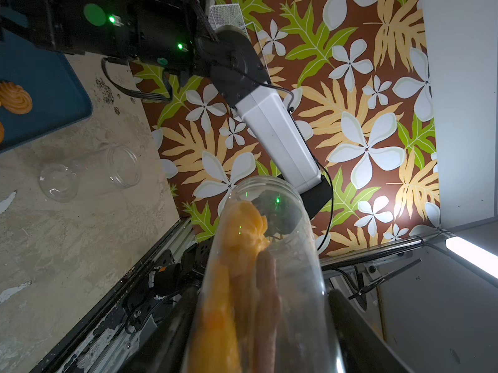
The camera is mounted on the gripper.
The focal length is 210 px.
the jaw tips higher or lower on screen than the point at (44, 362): higher
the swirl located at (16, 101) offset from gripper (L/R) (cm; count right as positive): -34.2
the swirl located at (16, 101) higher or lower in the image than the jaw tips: higher
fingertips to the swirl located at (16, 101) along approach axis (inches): 9.7
